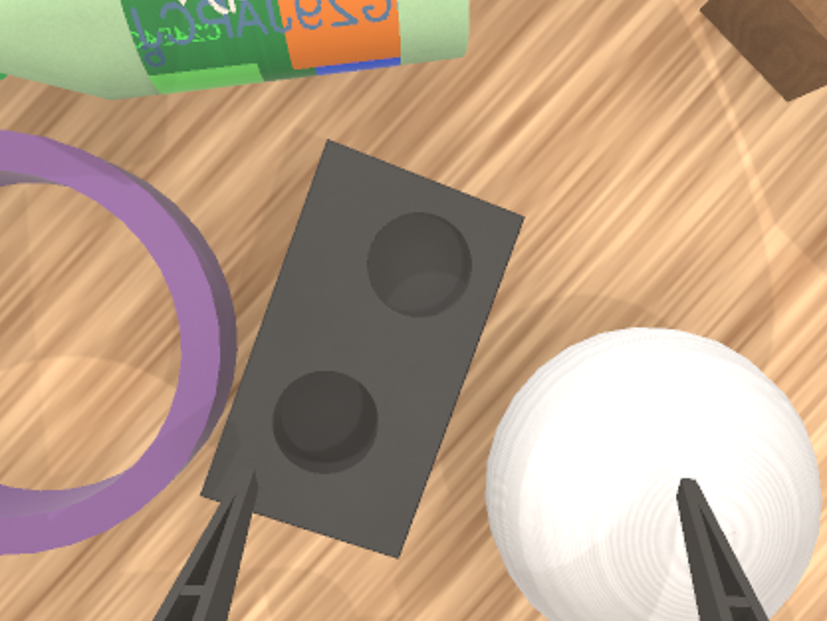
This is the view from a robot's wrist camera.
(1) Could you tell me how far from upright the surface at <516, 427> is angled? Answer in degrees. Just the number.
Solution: 11
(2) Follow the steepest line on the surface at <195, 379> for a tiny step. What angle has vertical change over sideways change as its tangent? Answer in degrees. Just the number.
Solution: 0
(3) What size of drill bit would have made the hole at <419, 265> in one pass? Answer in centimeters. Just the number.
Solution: 2.2
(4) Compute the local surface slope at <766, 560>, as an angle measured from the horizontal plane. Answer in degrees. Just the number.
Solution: 22
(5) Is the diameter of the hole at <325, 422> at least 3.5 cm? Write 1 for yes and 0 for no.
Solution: 0
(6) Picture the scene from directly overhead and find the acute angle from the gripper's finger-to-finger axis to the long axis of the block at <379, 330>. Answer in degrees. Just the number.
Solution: 71
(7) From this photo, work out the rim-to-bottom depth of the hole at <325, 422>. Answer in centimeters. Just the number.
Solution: 1.5
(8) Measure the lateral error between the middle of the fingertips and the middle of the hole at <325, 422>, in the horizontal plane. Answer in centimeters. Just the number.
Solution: 2.7
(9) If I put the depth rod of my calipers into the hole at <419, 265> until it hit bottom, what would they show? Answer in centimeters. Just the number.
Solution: 0.7
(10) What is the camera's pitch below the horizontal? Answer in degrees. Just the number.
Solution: 86
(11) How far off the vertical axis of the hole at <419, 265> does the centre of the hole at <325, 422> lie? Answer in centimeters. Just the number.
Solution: 3.8
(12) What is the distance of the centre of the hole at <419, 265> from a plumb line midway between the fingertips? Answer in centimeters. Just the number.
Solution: 3.9
